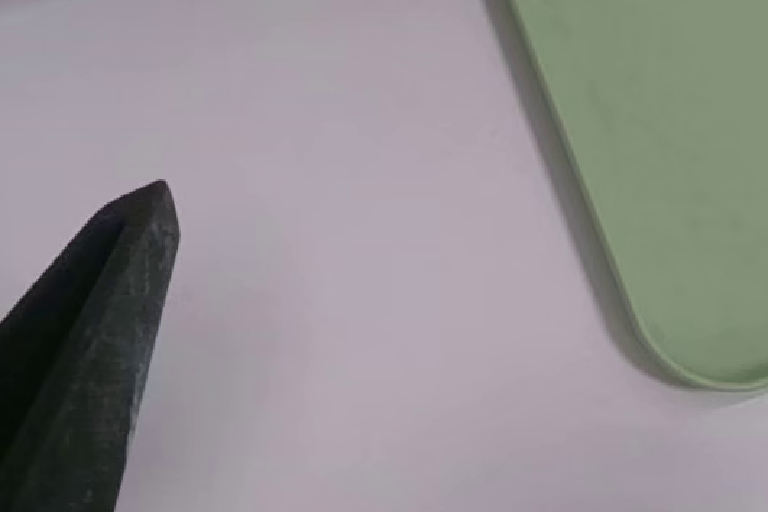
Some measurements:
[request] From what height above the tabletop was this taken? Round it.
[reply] Approx. 33cm
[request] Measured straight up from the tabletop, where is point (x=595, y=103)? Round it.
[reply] Approx. 0cm
